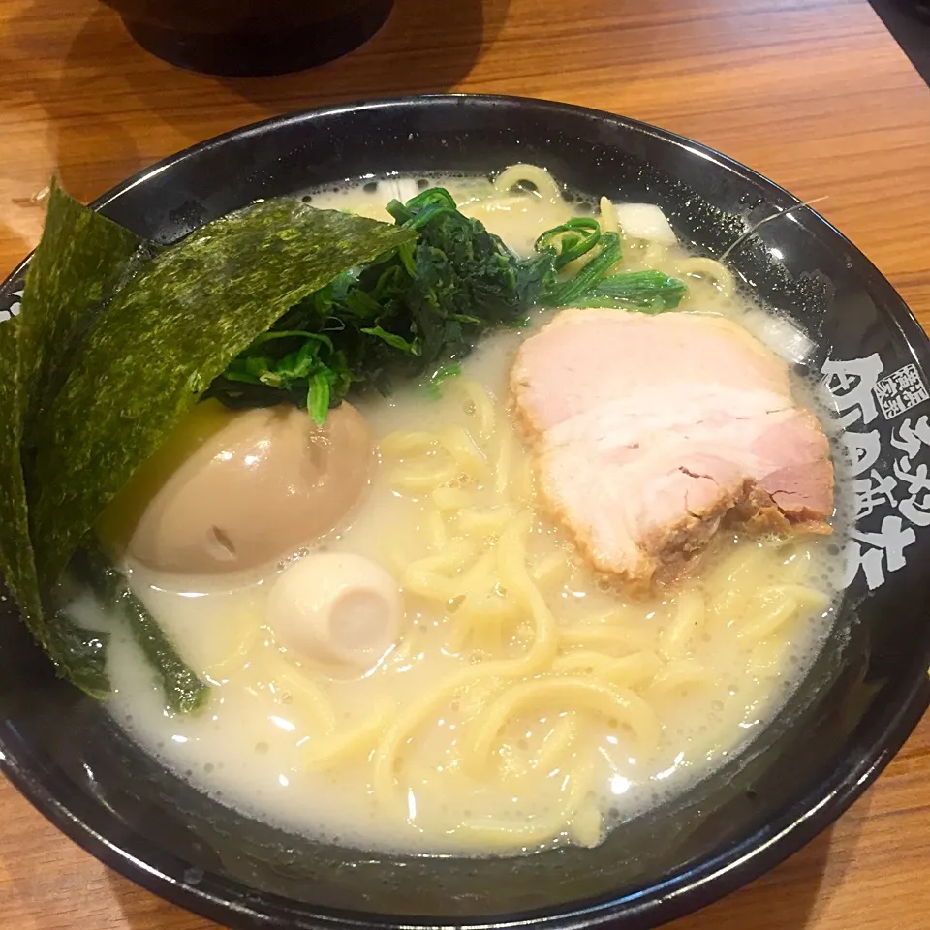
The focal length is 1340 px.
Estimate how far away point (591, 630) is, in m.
0.273
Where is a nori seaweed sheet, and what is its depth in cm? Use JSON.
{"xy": [174, 353], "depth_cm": 26.5}
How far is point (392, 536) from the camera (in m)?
0.289
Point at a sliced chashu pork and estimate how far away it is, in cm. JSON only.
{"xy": [665, 435], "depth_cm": 29.7}
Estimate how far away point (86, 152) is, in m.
0.385
